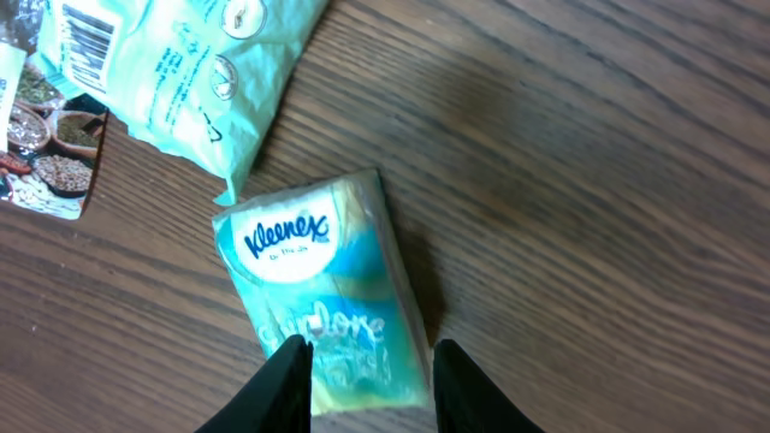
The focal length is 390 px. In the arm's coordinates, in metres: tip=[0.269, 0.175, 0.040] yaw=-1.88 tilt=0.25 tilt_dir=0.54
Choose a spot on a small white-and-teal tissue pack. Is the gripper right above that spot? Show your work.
Small white-and-teal tissue pack: pixel (306, 241)
Where the gripper would land: (395, 313)
Offset right in the image ≈ -0.026 m
Offset up in the image ≈ 0.021 m
Image right, in the arm's axes = (cos(yaw), sin(yaw)) = (cos(-1.88), sin(-1.88)) = (-0.304, -0.953)
Image up, in the arm's axes = (-sin(yaw), cos(yaw)) = (0.953, -0.304)
Move = offset right · image right + offset up · image up = -0.026 · (-0.304, -0.953) + 0.021 · (0.953, -0.304) = (0.028, 0.018) m
New position = tip + move = (0.269, 0.175) + (0.028, 0.018) = (0.297, 0.193) m
Length of the move = √(0.028² + 0.018²) = 0.033 m
Lined up (within 0.02 m)? 0.033 ≥ 0.02, so no
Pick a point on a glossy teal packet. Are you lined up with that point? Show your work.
Glossy teal packet: pixel (183, 61)
Where the gripper would land: (395, 313)
Offset right in the image ≈ -0.064 m
Offset up in the image ≈ 0.071 m
Image right, in the arm's axes = (cos(yaw), sin(yaw)) = (cos(-1.88), sin(-1.88)) = (-0.304, -0.953)
Image up, in the arm's axes = (-sin(yaw), cos(yaw)) = (0.953, -0.304)
Move = offset right · image right + offset up · image up = -0.064 · (-0.304, -0.953) + 0.071 · (0.953, -0.304) = (0.087, 0.039) m
New position = tip + move = (0.269, 0.175) + (0.087, 0.039) = (0.356, 0.214) m
Length of the move = √(0.087² + 0.039²) = 0.095 m
Lined up (within 0.02 m)? 0.095 ≥ 0.02, so no
